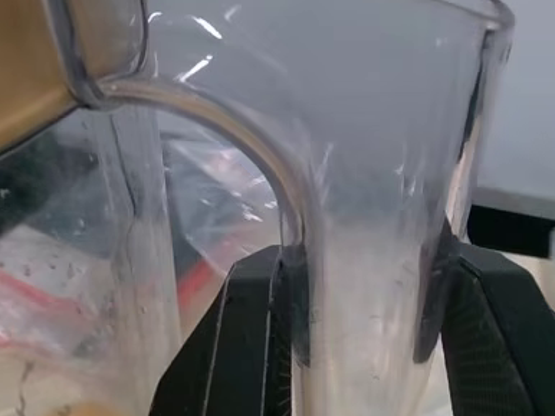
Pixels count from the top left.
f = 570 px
[request] Is it the surface at (x=243, y=357) or the surface at (x=429, y=344) that's farther from the camera?
[reply] surface at (x=429, y=344)
[request] Between the surface at (x=429, y=344) and the surface at (x=319, y=324), what's the distance? Use meters.
[reply] 0.020
[request] How far from the camera would you say the surface at (x=314, y=305) is? Use meters.
[reply] 0.080
[request] which is nearer, the surface at (x=524, y=370) or the surface at (x=433, y=321)
[reply] surface at (x=524, y=370)
